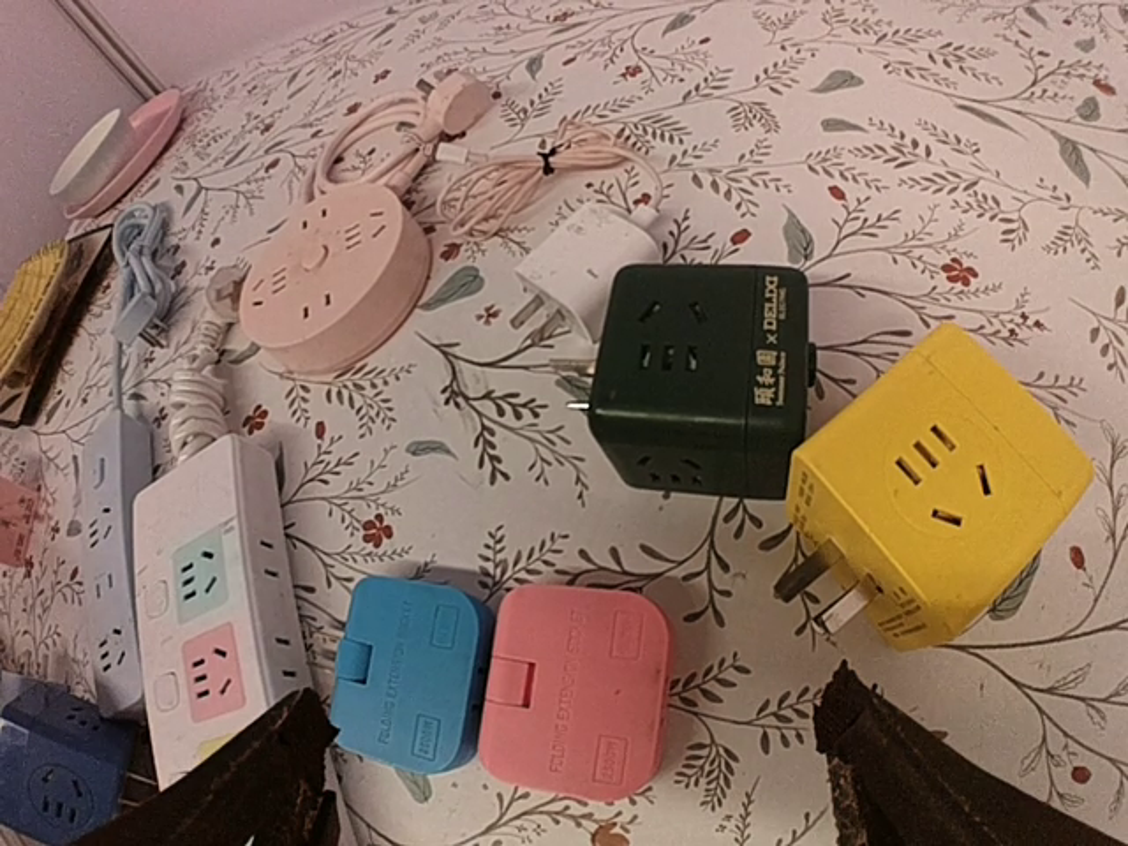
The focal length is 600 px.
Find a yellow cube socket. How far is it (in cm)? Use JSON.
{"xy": [935, 485], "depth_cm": 11.8}
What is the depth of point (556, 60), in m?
0.333
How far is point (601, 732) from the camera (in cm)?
15.7
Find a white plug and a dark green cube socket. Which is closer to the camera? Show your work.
White plug: at (591, 265), depth ≈ 21.5 cm
Dark green cube socket: at (700, 376), depth ≈ 14.9 cm
Compare the depths: 14.9 < 21.5
Answer: dark green cube socket
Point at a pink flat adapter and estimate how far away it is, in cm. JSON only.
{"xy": [573, 688], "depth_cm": 16.5}
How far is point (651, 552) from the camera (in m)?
0.192
